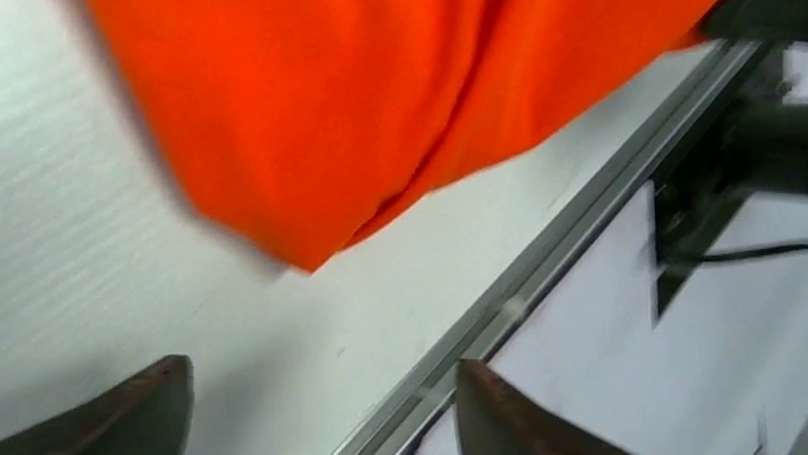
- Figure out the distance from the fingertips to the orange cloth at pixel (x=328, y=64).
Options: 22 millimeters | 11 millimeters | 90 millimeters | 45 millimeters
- 90 millimeters
